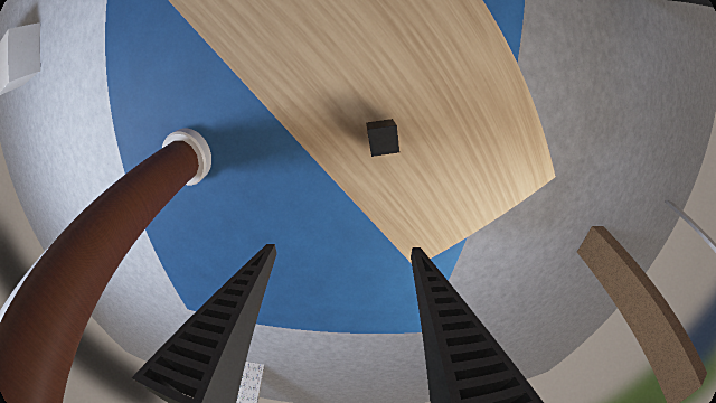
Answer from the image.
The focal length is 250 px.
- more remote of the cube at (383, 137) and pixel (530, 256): Pixel (530, 256)
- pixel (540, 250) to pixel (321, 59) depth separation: 1.09 m
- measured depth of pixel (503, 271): 1.44 m
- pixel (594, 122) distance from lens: 0.90 m
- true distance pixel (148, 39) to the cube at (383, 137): 0.39 m
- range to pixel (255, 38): 0.25 m
